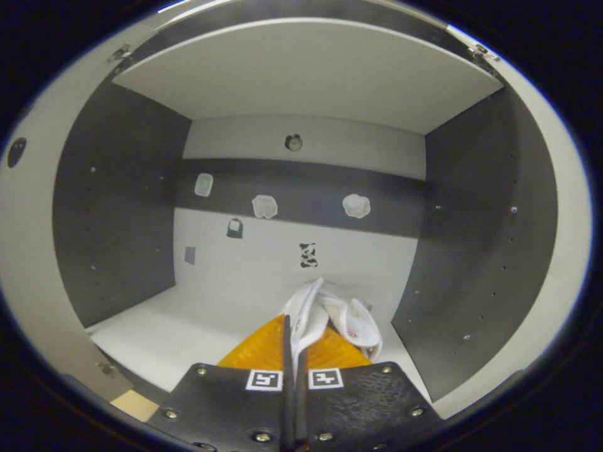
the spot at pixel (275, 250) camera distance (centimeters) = 37
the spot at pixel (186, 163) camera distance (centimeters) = 36
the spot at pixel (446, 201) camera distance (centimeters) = 25
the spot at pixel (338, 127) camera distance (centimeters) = 34
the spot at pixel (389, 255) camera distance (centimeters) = 35
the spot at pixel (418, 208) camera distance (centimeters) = 33
